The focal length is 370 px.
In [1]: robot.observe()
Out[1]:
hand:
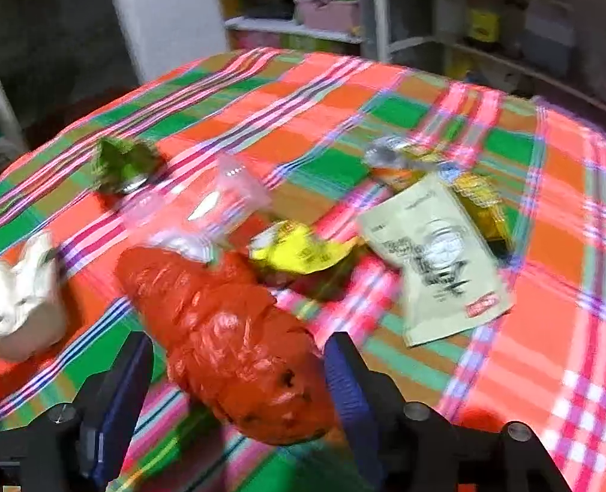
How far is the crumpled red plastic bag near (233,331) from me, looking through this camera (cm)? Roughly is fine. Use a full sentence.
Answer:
The crumpled red plastic bag near (233,331) sits 11 centimetres from the camera.
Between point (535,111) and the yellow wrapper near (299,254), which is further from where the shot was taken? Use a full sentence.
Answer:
Of the yellow wrapper near (299,254) and point (535,111), the one sitting further away is point (535,111).
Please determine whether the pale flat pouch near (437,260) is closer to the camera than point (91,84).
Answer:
Yes
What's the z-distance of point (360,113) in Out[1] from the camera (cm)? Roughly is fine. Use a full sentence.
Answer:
Point (360,113) in Out[1] has a depth from the camera of 32 centimetres.
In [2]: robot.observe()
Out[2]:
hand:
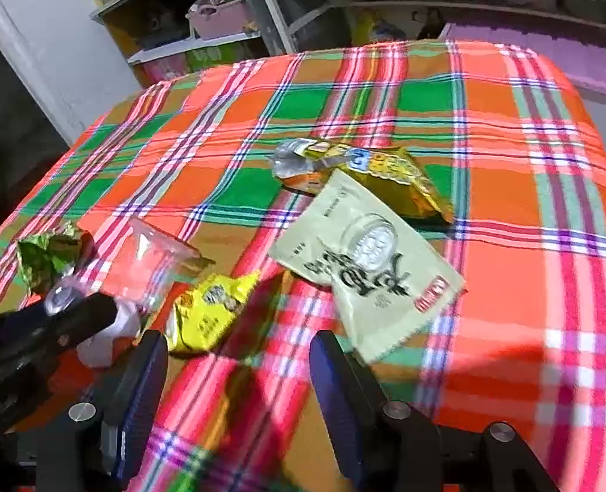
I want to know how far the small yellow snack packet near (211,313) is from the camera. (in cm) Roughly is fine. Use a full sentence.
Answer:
By my estimate, the small yellow snack packet near (211,313) is 15 centimetres from the camera.
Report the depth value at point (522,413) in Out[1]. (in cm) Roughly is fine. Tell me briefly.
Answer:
Point (522,413) in Out[1] sits 12 centimetres from the camera.
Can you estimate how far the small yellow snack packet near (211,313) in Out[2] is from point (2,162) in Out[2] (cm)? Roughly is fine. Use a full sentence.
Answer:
The distance of point (2,162) in Out[2] from the small yellow snack packet near (211,313) in Out[2] is about 298 centimetres.
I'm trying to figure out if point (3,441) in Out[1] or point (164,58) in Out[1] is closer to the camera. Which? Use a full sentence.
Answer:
Of point (3,441) in Out[1] and point (164,58) in Out[1], the lower depth value goes to point (3,441) in Out[1].
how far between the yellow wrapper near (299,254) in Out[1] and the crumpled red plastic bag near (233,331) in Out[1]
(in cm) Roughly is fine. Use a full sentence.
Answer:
Between the yellow wrapper near (299,254) in Out[1] and the crumpled red plastic bag near (233,331) in Out[1], the distance is 6 centimetres.
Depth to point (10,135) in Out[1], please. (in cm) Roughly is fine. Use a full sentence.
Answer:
Point (10,135) in Out[1] lies at roughly 98 centimetres from the camera.
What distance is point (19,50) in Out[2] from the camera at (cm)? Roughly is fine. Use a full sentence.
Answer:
The range from the camera to point (19,50) in Out[2] is 87 centimetres.
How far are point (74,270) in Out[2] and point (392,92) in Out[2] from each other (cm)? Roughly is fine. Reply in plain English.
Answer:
Straight-line distance, point (74,270) in Out[2] to point (392,92) in Out[2]: 29 centimetres.
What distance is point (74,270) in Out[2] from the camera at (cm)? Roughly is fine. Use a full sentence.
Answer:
From where the picture was taken, point (74,270) in Out[2] is about 24 centimetres away.
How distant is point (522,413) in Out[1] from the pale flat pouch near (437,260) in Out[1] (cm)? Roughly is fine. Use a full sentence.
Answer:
The distance from the pale flat pouch near (437,260) in Out[1] to point (522,413) in Out[1] is 9 centimetres.
